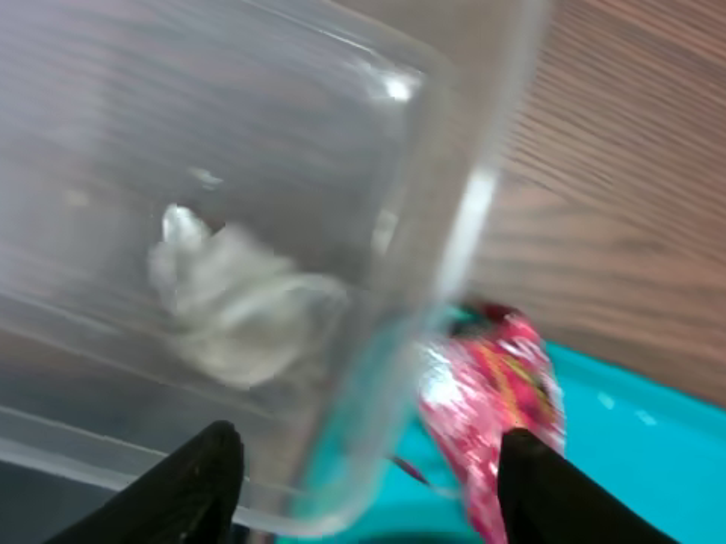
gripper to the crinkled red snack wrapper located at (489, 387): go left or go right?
right
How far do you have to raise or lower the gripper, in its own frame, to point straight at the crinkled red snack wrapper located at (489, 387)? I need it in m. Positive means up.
-0.081
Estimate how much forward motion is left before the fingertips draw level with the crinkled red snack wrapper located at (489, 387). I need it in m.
0.118
